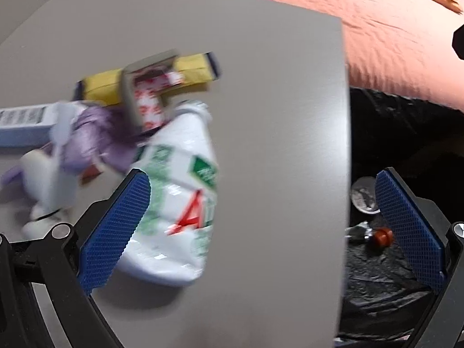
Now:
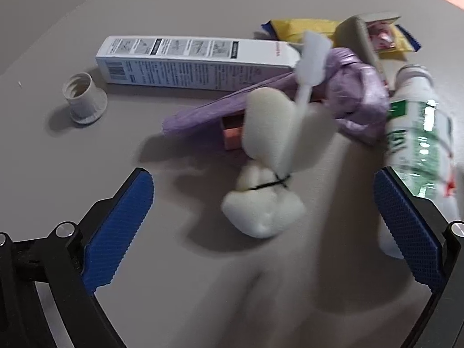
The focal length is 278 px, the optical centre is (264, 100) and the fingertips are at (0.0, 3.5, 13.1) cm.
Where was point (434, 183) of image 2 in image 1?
[154, 221]
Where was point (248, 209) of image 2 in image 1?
[34, 233]
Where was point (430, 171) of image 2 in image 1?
[152, 211]
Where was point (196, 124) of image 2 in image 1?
[12, 177]
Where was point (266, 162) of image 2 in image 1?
[40, 202]
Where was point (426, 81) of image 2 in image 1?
[193, 117]
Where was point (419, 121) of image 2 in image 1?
[149, 165]
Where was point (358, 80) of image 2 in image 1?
[87, 136]
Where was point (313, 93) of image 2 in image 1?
[64, 149]
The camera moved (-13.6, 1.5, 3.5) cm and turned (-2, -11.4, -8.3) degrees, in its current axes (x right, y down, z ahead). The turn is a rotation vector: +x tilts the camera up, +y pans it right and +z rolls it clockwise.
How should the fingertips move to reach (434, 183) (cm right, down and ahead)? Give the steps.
Match in image 1: (154, 221)
Lens distortion: too large to triangulate
Depth by eye ≈ 12.5 cm
Right of the camera ≈ 9.2 cm
Down from the camera ≈ 4.5 cm
Offset = (right, down, depth) - fingertips = (9.2, 4.5, 12.5) - (0.0, 3.5, 13.1) = (9.2, 1.0, -0.6) cm
Between the fingers? no
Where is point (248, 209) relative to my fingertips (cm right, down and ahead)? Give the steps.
Match in image 1: (34, 233)
Lens distortion: too large to triangulate
Depth by eye ≈ 12.4 cm
Right of the camera ≈ -0.7 cm
Down from the camera ≈ 5.2 cm
Offset = (right, down, depth) - fingertips = (-0.7, 5.2, 12.4) - (0.0, 3.5, 13.1) = (-0.7, 1.7, -0.7) cm
Between the fingers? maybe
